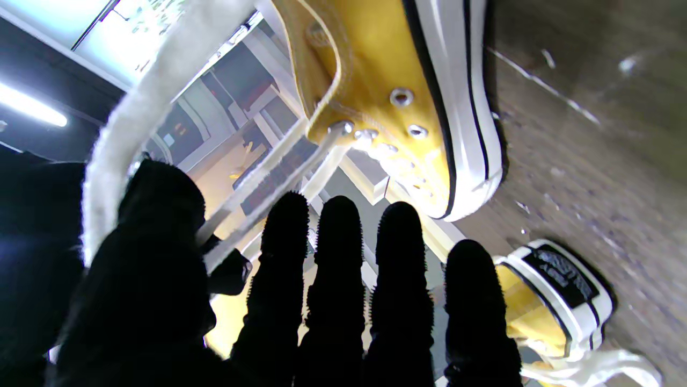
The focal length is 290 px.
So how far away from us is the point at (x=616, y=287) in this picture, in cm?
16.2
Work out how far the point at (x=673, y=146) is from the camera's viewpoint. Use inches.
3.2
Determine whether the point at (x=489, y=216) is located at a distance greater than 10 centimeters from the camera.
yes
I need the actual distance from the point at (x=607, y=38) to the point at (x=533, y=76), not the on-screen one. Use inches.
1.4
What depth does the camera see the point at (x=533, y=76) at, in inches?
4.4
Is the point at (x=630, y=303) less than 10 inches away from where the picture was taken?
yes
